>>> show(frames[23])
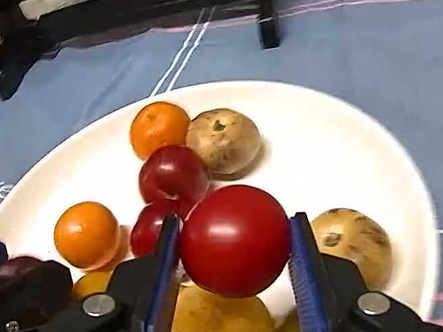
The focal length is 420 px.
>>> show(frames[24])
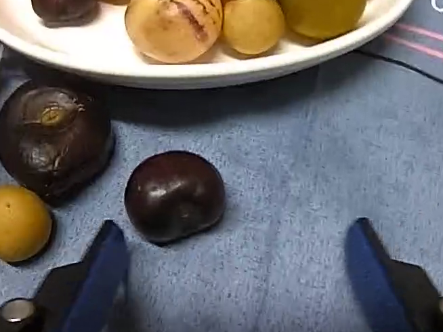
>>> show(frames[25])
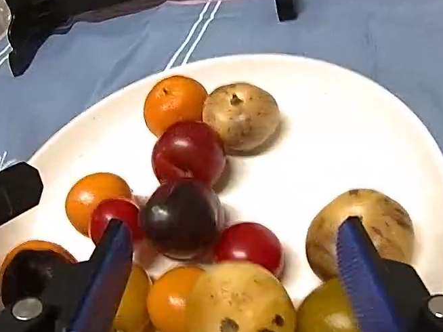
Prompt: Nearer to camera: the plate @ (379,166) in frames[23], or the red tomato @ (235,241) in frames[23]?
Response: red tomato

